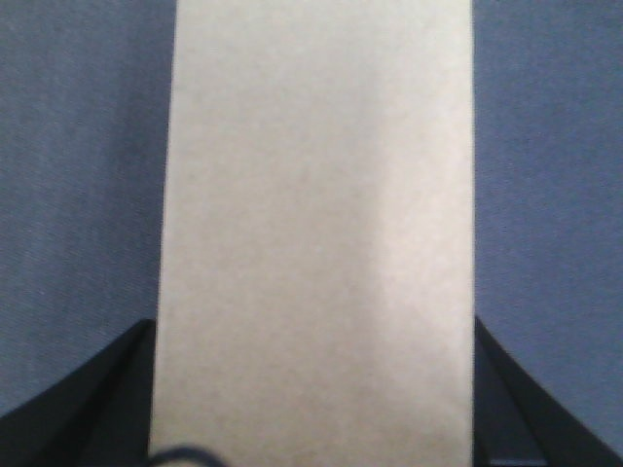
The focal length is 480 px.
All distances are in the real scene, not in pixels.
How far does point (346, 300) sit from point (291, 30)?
0.05 metres

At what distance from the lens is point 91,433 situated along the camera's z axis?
78mm

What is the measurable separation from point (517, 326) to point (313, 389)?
18.5 centimetres

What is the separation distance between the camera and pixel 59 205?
0.23 meters

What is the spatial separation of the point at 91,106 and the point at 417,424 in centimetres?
21.7

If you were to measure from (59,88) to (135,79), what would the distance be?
0.120 ft

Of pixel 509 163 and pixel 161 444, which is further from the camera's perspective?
pixel 509 163

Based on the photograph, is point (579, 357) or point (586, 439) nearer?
point (586, 439)

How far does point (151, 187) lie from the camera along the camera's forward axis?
0.757 feet

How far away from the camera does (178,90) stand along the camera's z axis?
0.08 m

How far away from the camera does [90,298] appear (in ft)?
0.73

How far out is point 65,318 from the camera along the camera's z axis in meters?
0.22

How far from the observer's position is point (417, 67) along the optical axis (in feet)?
0.28

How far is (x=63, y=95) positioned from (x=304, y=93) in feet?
0.64

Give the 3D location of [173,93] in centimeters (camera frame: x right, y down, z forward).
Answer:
(-2.2, -2.1, 8.4)

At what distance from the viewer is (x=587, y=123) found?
24.4 centimetres

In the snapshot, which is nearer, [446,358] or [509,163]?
[446,358]

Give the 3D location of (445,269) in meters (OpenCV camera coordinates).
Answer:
(0.024, 0.009, 0.081)

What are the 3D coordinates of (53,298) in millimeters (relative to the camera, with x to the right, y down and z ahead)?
(-115, 38, 223)

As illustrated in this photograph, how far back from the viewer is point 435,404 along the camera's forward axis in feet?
0.25

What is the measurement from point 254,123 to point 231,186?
0.038 ft
